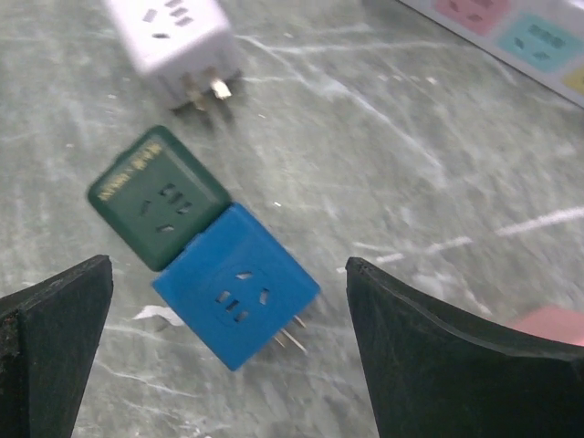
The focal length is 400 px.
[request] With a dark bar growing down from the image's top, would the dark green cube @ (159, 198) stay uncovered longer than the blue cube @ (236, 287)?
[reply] No.
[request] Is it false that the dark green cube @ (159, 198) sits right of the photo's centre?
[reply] Yes.
